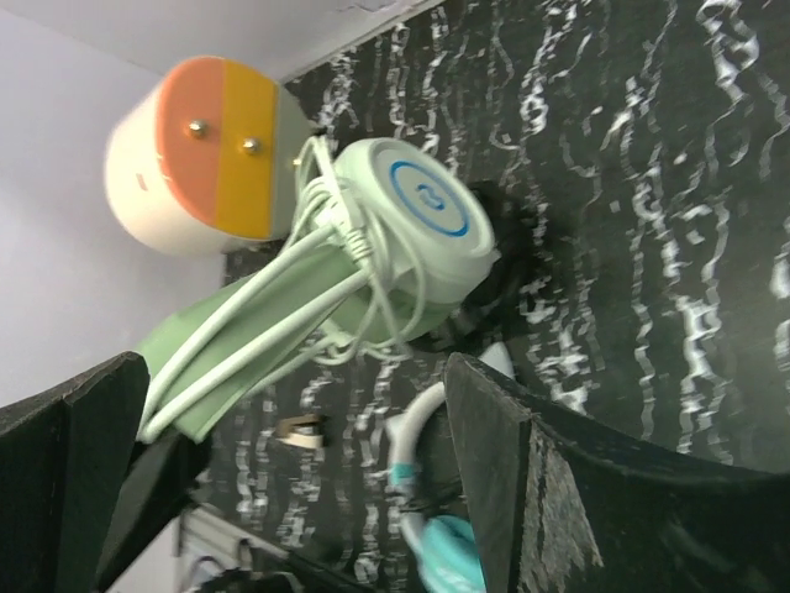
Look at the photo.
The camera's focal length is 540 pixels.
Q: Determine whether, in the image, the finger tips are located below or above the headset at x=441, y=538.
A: above
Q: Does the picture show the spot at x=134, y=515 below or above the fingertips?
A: below
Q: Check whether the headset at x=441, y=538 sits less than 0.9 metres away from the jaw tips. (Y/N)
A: Y
